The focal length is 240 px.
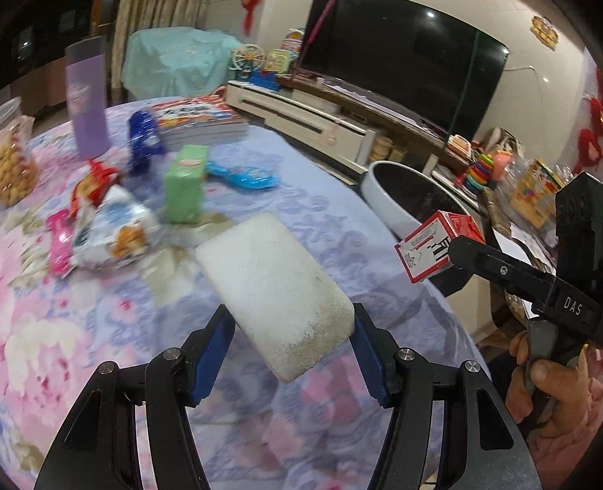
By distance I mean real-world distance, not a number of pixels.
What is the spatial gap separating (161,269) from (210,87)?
1.824 metres

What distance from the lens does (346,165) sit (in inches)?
51.51

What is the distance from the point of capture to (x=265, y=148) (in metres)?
0.342

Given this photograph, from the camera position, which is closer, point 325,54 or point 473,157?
point 473,157

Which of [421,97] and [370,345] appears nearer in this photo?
[370,345]

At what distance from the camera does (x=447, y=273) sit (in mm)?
245

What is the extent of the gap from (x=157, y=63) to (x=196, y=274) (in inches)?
75.26

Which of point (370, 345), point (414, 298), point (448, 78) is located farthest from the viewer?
point (448, 78)

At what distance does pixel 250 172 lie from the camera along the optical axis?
10.25 inches

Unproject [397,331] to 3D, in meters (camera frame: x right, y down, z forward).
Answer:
(0.082, 0.073, 0.183)

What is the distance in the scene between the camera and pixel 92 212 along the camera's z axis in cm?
12.7

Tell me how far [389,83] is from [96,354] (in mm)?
1523

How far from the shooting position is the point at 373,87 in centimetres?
113.4

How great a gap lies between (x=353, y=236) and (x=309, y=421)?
6.91 inches

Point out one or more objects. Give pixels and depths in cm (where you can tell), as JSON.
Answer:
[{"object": "flowered tablecloth", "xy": [68, 322]}, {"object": "purple bottle", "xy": [87, 97]}, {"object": "blue wrapper", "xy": [246, 177], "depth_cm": 25.4}, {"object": "bin", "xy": [409, 194], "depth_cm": 39.7}, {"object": "TV stand", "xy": [312, 116], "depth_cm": 125.9}, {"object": "red packet", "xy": [93, 182], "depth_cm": 14.9}]

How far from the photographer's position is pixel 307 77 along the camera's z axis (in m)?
1.289

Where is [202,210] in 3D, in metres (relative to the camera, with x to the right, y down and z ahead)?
(-0.096, -0.034, 0.219)

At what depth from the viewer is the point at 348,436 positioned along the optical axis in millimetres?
119
